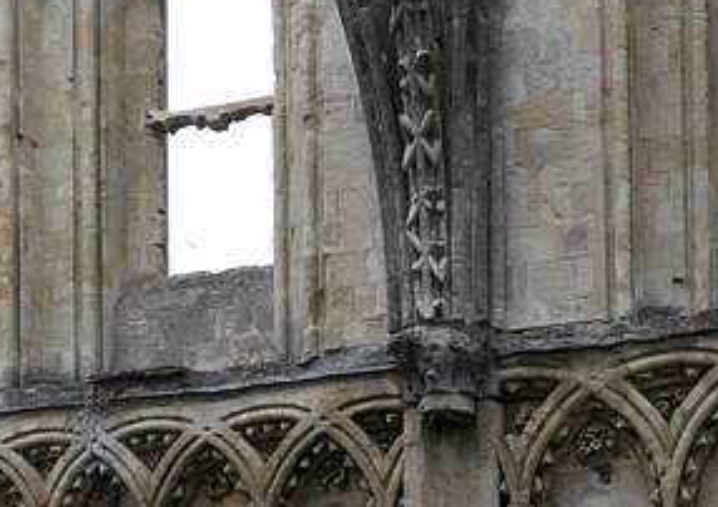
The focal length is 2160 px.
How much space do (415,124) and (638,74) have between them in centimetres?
117

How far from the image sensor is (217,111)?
12728 mm

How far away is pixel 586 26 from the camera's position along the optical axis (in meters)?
10.9

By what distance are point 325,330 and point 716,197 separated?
219 cm

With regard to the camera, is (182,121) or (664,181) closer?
(664,181)

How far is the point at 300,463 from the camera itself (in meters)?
11.3

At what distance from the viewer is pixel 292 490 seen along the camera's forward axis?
37.2 feet

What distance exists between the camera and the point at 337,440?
11168 mm

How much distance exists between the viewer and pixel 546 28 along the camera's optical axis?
36.0 ft

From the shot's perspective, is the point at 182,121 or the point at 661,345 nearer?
the point at 661,345

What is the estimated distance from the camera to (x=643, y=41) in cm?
1086

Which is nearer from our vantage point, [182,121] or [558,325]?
[558,325]

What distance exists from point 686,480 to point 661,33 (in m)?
2.27

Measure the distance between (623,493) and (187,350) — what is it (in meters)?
3.01

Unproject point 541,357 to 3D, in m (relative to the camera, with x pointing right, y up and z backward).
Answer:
(0.90, -0.51, -10.60)

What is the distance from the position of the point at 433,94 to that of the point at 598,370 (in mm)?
1584

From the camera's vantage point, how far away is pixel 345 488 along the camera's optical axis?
37.1ft

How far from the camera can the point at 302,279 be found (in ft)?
38.0

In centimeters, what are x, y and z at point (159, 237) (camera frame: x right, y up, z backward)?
(-118, 10, -1288)

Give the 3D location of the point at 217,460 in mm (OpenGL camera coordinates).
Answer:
(-762, -1112, -11598)

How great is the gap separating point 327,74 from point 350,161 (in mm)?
517
